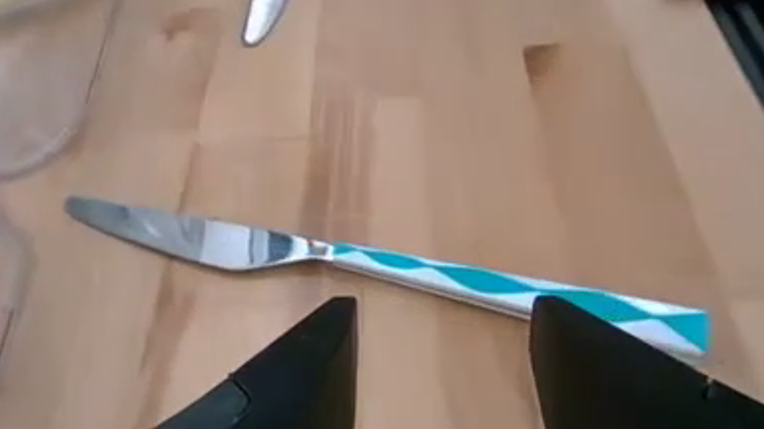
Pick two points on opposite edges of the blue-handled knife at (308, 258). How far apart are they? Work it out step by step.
True span ≈ 22.5 cm
Edges: (66, 210), (708, 339)
Span in pixels = √((708 - 66)² + (339 - 210)²) = 655 px
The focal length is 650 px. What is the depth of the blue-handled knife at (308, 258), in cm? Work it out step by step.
Distance = focal length × true span / span in pixels = 650 × 22.5 / 655 = 22.3 cm
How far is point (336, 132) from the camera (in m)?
0.27
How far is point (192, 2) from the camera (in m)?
0.34
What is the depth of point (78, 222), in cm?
23.9
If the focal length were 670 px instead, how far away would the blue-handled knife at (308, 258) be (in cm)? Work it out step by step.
Distance = focal length × true span / span in pixels = 670 × 22.5 / 655 = 23.0 cm
